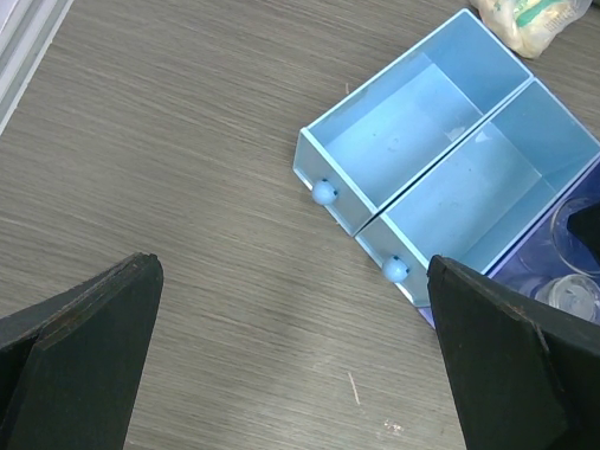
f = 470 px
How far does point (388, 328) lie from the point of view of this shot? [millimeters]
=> 357 millimeters.
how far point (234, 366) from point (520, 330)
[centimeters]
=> 28 centimeters.
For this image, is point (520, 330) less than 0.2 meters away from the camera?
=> Yep.
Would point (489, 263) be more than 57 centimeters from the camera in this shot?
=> Nope.
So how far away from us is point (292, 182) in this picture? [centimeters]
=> 37 centimeters.
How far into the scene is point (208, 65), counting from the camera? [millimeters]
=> 386 millimeters.
